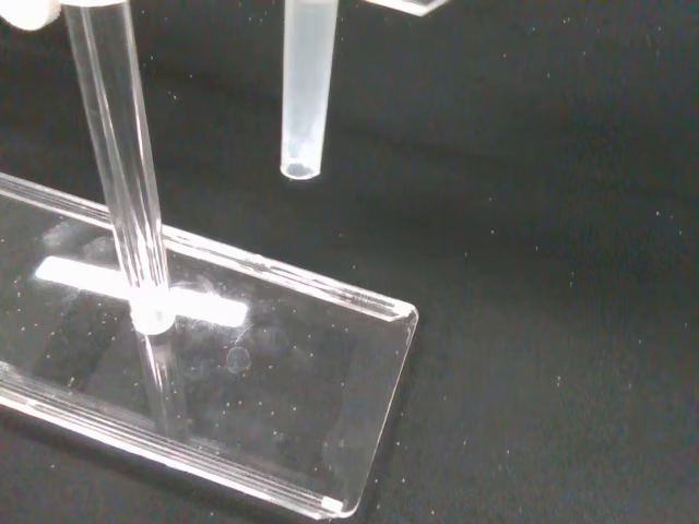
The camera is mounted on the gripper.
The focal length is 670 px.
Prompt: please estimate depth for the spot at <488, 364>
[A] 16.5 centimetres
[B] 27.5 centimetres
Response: [B] 27.5 centimetres

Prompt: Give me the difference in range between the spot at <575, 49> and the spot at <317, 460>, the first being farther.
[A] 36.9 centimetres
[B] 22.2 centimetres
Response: [B] 22.2 centimetres

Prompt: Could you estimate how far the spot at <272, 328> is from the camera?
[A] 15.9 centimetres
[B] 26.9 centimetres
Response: [B] 26.9 centimetres

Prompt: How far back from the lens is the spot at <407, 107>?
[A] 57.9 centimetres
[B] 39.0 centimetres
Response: [B] 39.0 centimetres

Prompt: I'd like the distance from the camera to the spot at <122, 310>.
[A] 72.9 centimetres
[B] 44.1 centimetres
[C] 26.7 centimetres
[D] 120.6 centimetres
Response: [C] 26.7 centimetres

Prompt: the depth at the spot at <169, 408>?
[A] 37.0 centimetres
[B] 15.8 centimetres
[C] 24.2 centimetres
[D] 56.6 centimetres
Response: [C] 24.2 centimetres

